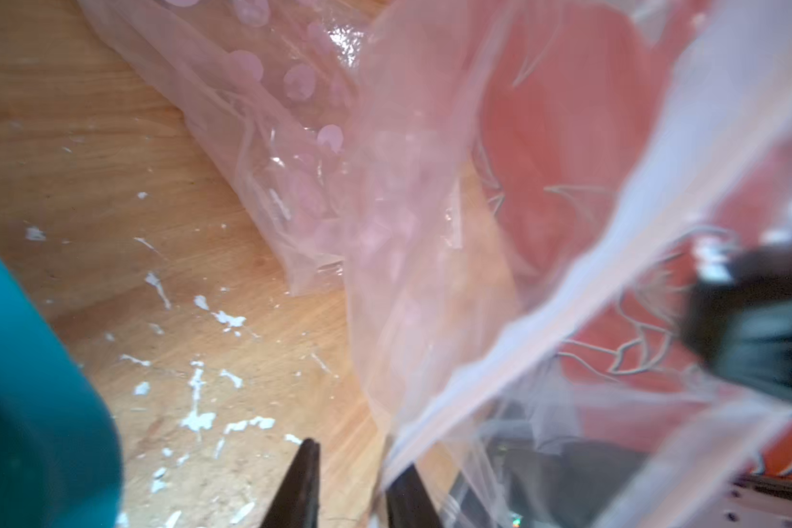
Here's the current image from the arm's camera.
does the tool need to go right to center on the teal basket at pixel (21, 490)
Return a boolean.
false
